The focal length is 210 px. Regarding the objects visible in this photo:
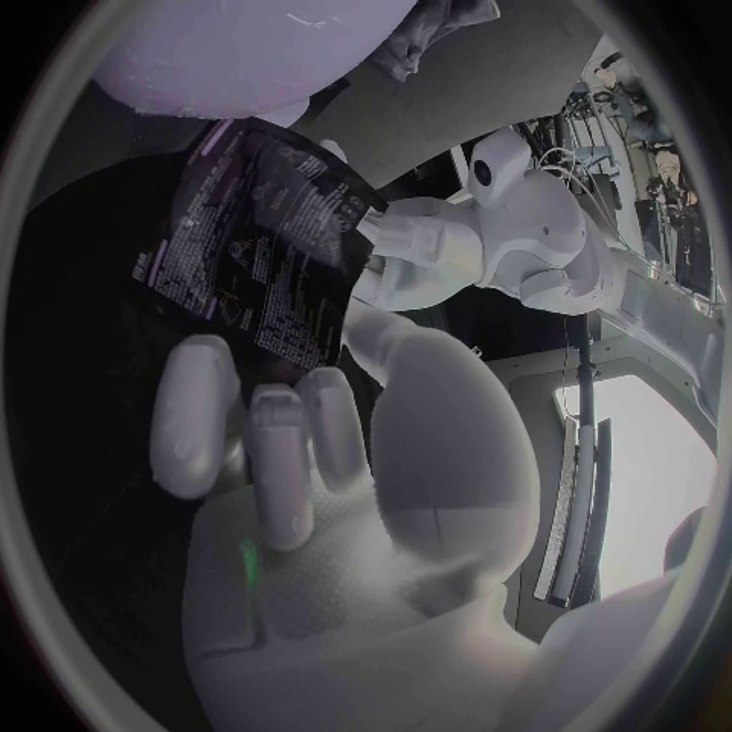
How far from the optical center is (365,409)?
971 mm

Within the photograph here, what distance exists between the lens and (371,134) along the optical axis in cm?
30.4

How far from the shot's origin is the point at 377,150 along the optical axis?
14.20 inches
